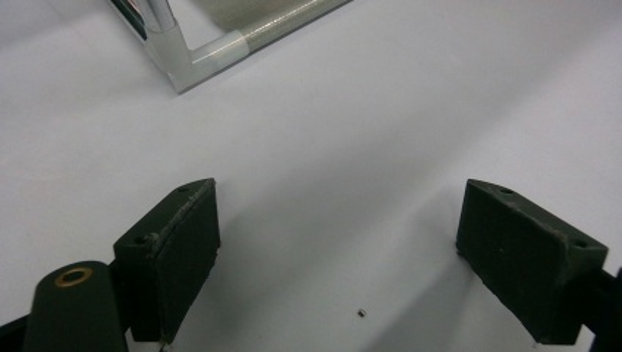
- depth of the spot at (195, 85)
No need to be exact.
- Looking through the camera, the spot at (195, 85) is about 0.14 metres away.
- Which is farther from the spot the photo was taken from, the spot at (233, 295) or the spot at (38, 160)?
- From the camera's viewpoint, the farther of the spot at (233, 295) and the spot at (38, 160) is the spot at (38, 160).
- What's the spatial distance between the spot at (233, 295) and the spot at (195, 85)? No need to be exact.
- A string stretched from the spot at (233, 295) to the spot at (195, 85) would measure 0.09 metres.
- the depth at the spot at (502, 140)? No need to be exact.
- The spot at (502, 140) lies at roughly 0.13 metres from the camera.
